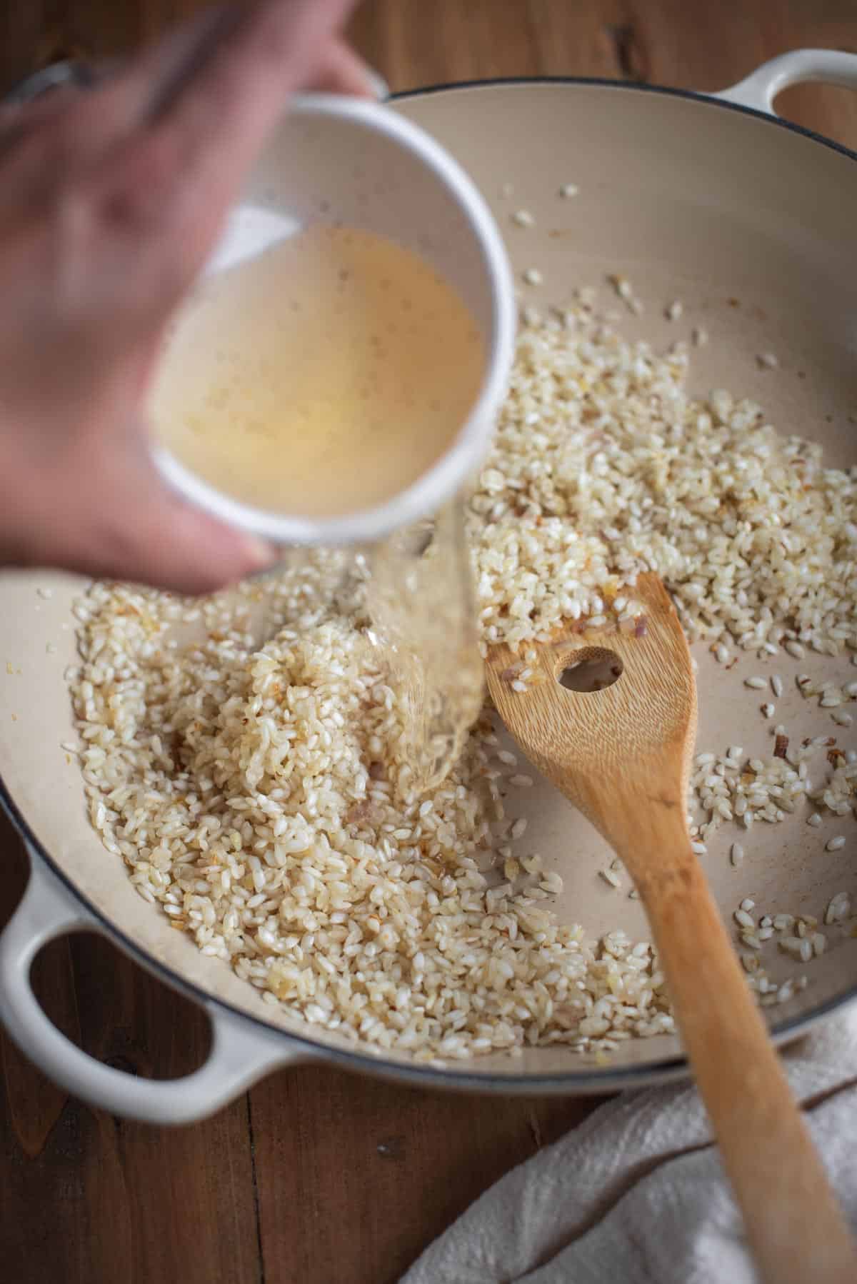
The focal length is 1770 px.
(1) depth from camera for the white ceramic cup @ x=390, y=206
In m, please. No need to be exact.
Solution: 0.38 m
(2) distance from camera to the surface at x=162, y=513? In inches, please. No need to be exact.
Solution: 13 in
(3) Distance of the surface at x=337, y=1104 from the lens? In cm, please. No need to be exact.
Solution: 46 cm
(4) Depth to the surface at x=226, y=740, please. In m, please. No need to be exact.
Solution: 0.47 m
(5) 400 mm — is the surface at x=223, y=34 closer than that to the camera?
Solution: Yes
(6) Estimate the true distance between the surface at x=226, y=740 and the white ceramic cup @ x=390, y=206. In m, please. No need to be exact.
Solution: 0.16 m
